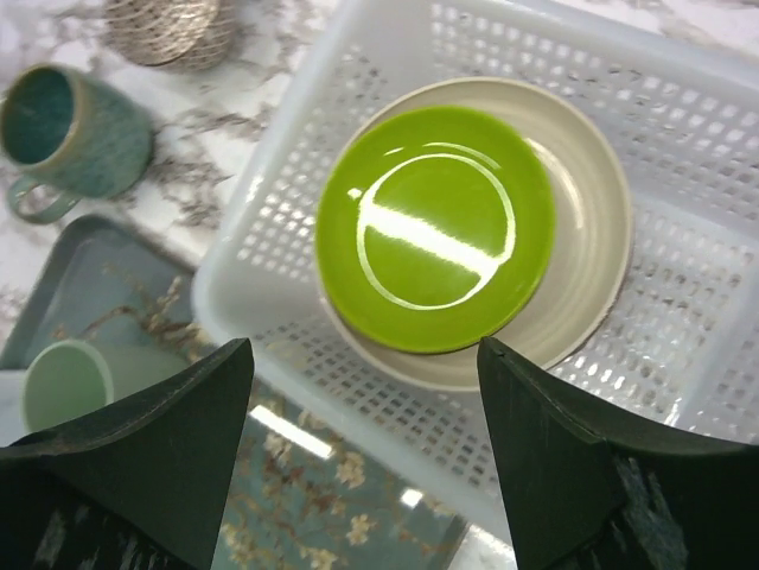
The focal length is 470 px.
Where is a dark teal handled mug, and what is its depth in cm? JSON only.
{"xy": [77, 139], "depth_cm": 36.9}
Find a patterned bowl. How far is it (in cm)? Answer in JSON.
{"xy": [167, 35], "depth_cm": 42.4}
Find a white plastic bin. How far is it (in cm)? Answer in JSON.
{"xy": [670, 356], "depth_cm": 31.3}
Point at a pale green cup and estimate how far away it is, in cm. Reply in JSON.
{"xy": [77, 377], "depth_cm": 34.3}
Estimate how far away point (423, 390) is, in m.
0.33
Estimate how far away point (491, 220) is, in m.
0.28
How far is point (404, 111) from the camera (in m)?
0.31
